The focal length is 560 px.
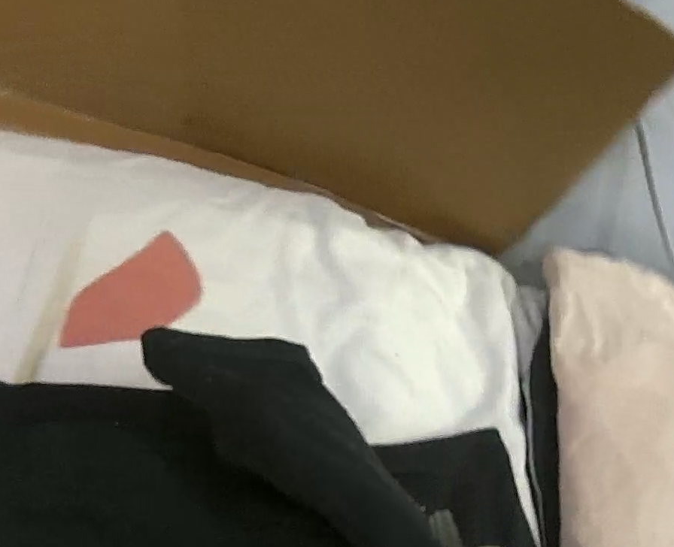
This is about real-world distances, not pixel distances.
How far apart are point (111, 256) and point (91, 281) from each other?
0.018 metres

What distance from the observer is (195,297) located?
0.879 feet

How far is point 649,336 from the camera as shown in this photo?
0.965 ft

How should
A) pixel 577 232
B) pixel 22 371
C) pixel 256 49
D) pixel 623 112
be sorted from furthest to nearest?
1. pixel 577 232
2. pixel 256 49
3. pixel 623 112
4. pixel 22 371

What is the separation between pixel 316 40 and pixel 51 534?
0.888 ft

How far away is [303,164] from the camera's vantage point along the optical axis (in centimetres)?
35.8

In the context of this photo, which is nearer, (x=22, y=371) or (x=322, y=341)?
(x=22, y=371)

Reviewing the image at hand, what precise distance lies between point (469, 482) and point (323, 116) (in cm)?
22.7

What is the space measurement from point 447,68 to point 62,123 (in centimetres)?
23.8

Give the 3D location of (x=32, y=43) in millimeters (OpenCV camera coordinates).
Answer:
(-223, -177, 333)

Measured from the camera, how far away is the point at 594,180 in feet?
1.102

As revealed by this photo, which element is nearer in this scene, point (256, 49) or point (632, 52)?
point (632, 52)

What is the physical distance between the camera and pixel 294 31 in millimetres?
293

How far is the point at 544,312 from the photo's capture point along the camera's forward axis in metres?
0.331

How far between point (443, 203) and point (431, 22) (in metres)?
0.127

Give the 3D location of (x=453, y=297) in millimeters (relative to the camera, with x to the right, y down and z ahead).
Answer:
(67, 14, 315)

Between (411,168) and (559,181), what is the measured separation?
0.301 ft

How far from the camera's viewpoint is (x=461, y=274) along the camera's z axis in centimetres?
32.8

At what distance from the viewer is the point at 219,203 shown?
31.0 cm

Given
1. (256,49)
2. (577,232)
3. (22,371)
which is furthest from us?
(577,232)

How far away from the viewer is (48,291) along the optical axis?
0.244m

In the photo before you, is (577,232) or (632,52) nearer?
(632,52)

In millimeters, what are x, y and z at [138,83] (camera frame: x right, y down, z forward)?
(-136, -134, 344)
